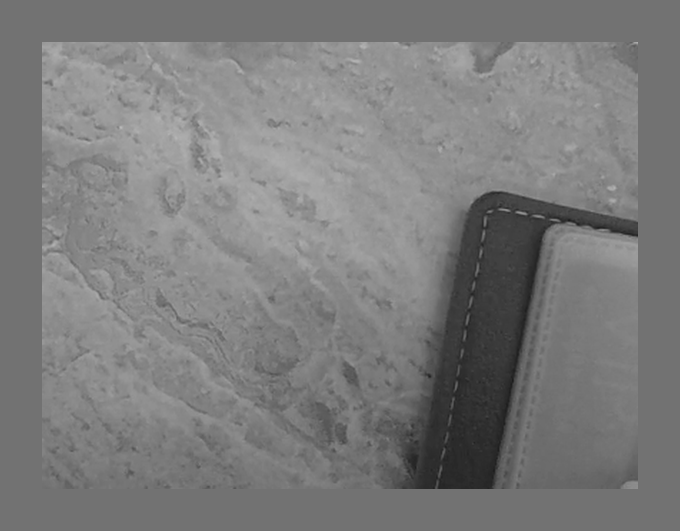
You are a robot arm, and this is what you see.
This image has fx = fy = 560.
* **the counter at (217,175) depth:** 0.106 m
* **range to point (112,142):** 0.107 m
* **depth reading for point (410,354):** 0.103 m
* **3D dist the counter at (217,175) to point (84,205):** 0.026 m
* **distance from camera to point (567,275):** 0.103 m
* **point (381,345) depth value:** 0.103 m
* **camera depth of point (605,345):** 0.101 m
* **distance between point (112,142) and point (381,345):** 0.064 m
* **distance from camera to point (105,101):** 0.107 m
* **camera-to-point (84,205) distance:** 0.105 m
